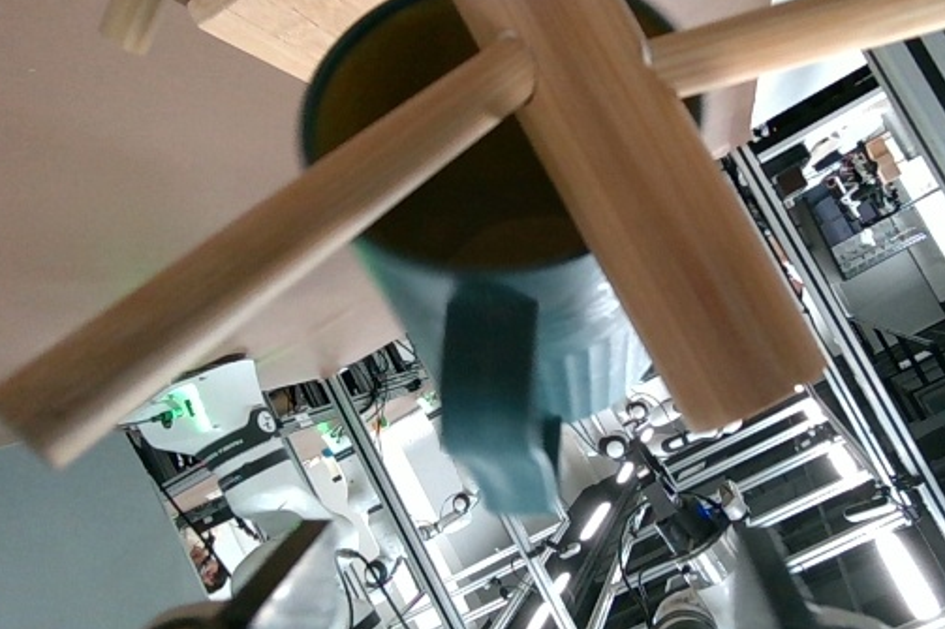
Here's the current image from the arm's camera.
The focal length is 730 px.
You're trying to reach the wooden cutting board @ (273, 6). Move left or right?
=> left
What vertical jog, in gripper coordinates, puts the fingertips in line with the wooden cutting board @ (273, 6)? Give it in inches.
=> up by 8.0 in
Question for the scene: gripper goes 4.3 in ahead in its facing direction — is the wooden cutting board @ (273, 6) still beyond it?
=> yes
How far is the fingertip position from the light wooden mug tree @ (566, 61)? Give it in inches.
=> 4.4 in
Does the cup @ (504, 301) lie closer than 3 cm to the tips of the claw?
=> no
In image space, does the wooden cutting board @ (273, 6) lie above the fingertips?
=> yes
